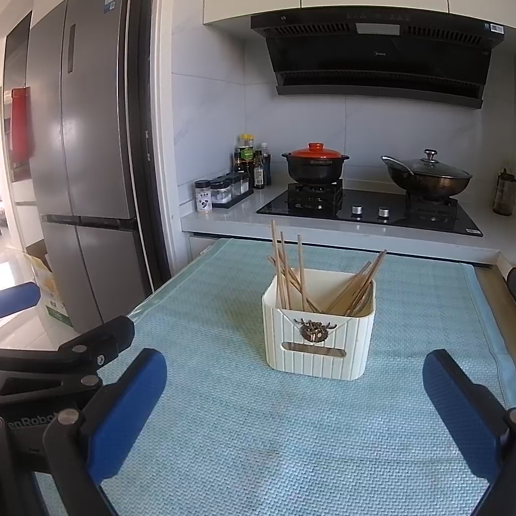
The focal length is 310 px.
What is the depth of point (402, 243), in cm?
83.5
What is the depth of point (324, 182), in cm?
110.7
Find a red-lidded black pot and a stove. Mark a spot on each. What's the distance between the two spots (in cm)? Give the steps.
Red-lidded black pot: pixel (313, 164), depth ≈ 106.0 cm
Stove: pixel (316, 201), depth ≈ 110.8 cm
Offset in the image plane ≈ 12.6 cm
Depth offset = 110.8 - 106.0 = 4.8 cm
Distance = √(offset in the image plane² + depth offset²) = √(12.6² + 4.8²) = 13.5 cm
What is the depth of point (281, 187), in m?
1.359
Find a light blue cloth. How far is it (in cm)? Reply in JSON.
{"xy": [252, 464], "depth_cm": 32.0}
